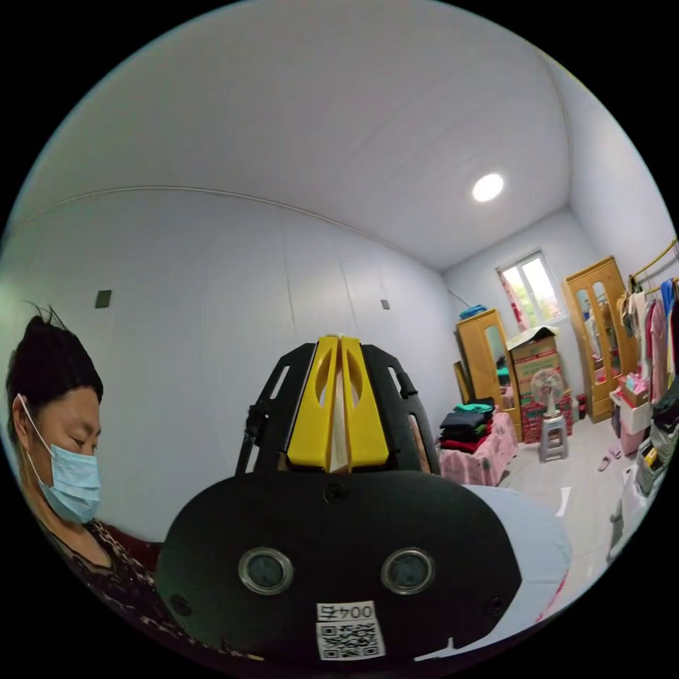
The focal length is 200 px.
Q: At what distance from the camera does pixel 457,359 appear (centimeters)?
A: 294
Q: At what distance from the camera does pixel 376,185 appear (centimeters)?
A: 171
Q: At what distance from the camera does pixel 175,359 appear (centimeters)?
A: 92
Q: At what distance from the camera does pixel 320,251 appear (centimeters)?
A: 187
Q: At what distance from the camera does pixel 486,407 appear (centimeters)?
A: 189
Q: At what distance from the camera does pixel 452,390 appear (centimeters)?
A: 257
